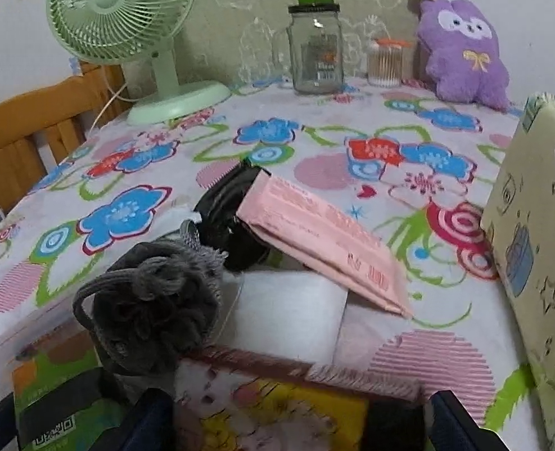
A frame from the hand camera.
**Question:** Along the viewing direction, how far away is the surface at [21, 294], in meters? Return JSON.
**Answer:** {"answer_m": 0.207}

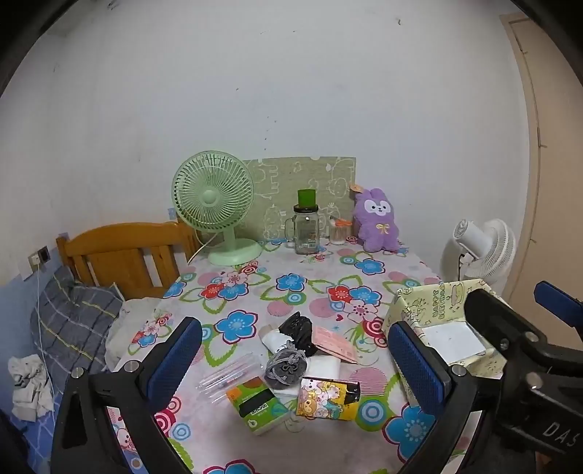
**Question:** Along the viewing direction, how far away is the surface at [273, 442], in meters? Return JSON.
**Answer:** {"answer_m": 0.199}

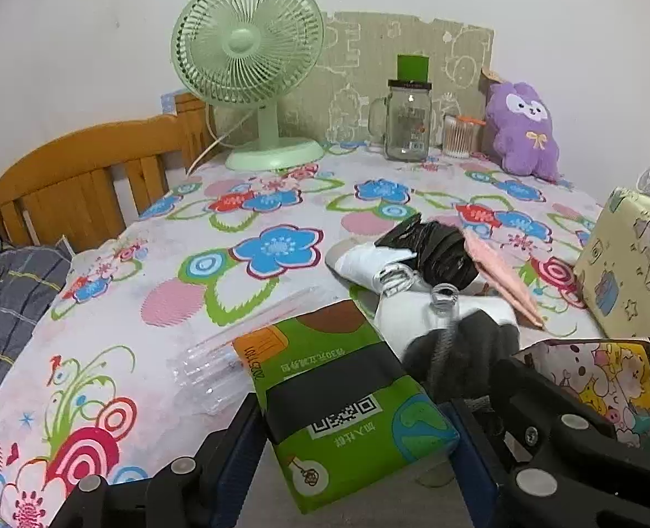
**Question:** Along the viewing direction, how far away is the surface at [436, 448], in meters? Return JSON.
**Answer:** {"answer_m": 0.081}

